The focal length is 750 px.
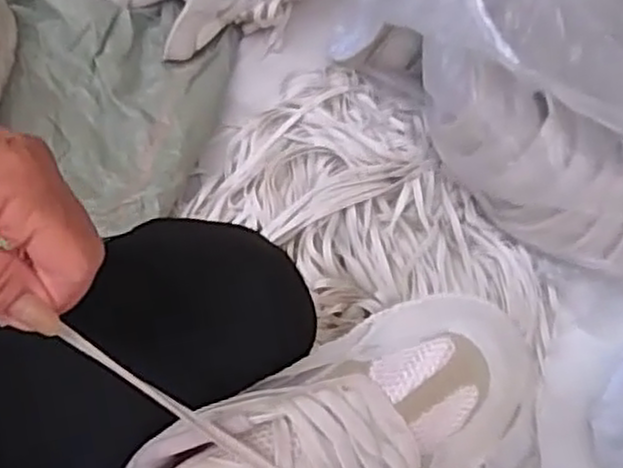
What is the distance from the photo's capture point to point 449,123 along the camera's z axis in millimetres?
727

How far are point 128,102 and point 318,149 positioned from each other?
0.247 meters

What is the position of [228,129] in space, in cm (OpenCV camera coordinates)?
(-9.7, -11.9, 86.6)

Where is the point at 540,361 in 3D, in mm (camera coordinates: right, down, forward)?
(245, 139, 813)

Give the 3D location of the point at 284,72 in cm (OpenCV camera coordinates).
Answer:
(-3.4, -19.1, 90.8)

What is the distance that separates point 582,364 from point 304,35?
502 millimetres

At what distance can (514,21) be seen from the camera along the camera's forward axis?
632mm

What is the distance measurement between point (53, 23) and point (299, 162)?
36.4 cm

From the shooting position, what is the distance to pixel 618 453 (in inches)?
29.41

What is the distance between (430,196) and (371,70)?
0.181m

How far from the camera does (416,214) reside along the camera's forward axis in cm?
77.2

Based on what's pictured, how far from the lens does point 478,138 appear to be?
70.5cm

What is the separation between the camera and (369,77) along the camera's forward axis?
2.906 ft

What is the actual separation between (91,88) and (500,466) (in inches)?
25.23

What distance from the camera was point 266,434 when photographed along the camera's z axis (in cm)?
32.4

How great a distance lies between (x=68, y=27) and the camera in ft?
2.965

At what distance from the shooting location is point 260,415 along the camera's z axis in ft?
1.064
